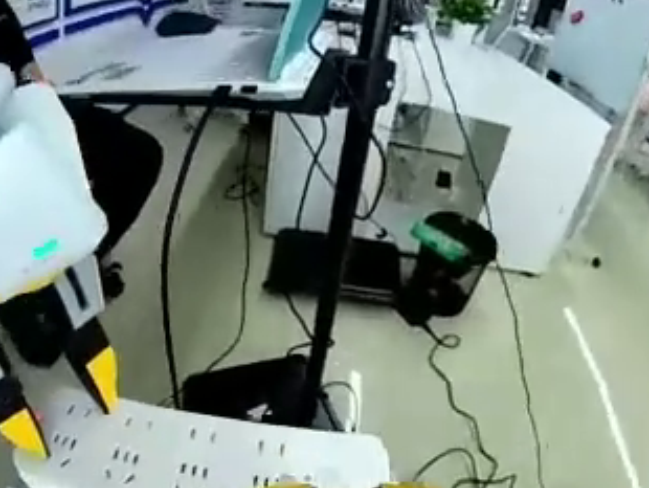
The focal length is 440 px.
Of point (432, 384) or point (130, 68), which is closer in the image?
point (130, 68)

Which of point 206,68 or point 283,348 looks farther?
point 283,348

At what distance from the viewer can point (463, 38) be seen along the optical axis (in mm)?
2374

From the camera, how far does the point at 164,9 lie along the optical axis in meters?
2.848

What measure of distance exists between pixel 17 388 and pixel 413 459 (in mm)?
1033

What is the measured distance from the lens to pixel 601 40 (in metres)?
1.652

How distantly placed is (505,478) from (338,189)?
88.9 cm

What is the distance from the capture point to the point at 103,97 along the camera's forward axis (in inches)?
14.79

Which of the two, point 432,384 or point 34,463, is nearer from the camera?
point 34,463

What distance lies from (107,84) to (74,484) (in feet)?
1.164

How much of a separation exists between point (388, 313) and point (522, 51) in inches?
170.49

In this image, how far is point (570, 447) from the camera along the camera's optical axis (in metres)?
1.054

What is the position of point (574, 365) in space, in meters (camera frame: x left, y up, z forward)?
(-0.888, -0.415, 1.342)

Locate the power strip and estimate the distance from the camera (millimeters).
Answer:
(210, 466), 219 millimeters

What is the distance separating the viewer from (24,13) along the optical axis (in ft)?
4.454

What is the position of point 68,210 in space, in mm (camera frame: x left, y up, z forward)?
(83, 13, 126)

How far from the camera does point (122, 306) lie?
1344mm

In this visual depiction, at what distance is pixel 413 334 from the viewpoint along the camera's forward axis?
1.392 m
